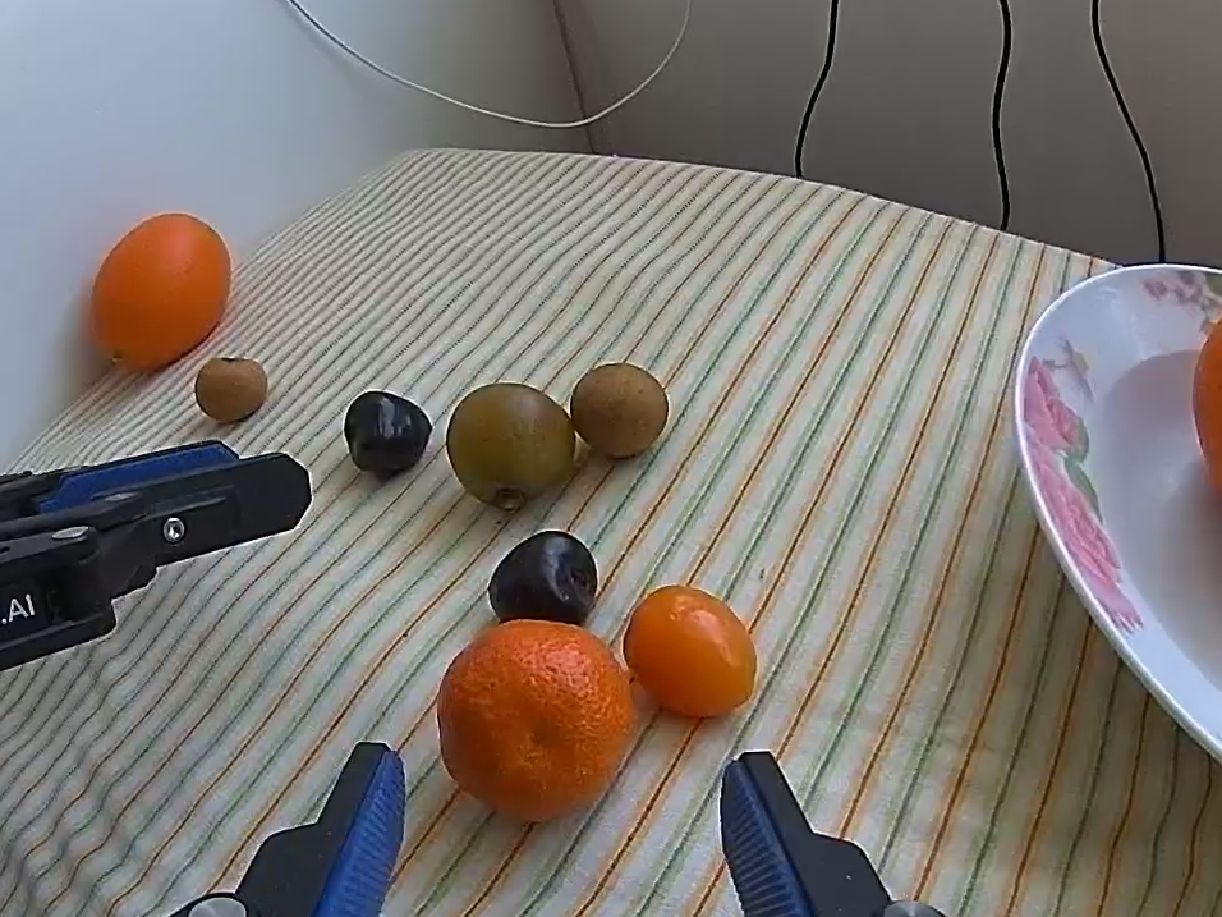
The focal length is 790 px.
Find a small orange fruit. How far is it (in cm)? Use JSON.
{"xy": [538, 704], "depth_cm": 13.3}
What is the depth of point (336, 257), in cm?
33.6
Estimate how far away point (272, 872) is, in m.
0.083
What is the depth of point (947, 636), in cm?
15.6
